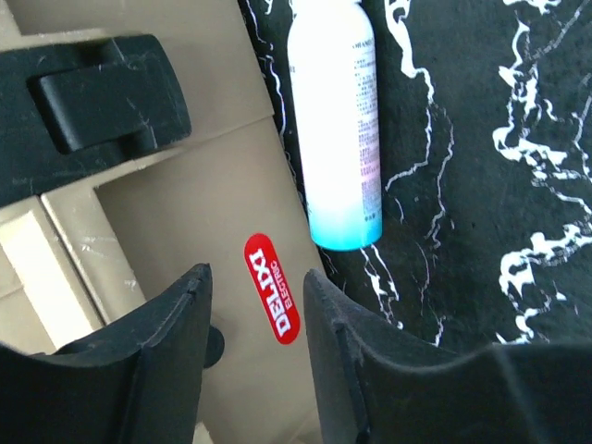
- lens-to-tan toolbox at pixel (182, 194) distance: 20.9 cm
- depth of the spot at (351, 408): 6.6 cm
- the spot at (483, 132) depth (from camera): 20.6 cm
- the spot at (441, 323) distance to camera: 27.0 cm
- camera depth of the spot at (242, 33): 24.8 cm
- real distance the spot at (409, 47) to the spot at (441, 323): 17.1 cm
